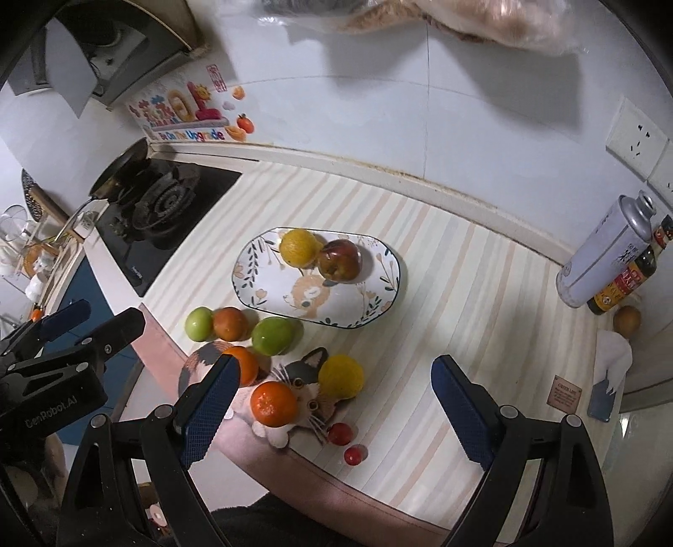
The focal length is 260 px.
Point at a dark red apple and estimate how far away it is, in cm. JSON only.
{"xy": [340, 259], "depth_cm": 36.3}
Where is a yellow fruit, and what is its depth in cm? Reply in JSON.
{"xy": [300, 248], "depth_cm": 38.7}
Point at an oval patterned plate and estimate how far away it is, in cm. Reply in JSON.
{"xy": [265, 283], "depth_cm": 43.4}
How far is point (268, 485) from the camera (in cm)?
29.0
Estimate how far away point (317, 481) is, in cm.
28.6
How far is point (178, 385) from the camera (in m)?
0.382
